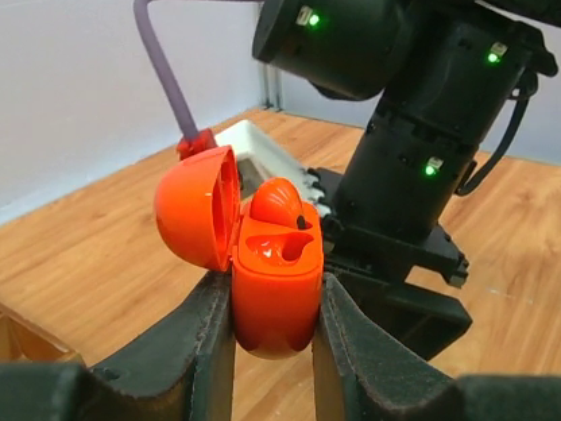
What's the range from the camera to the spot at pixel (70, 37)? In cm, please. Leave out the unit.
68.1
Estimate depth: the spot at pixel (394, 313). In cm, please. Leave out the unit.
26.9
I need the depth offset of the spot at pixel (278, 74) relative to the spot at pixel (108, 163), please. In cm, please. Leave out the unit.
22.7
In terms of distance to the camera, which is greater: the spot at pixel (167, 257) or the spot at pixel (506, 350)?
spot at pixel (167, 257)
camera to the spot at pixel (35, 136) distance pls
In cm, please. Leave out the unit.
67.7
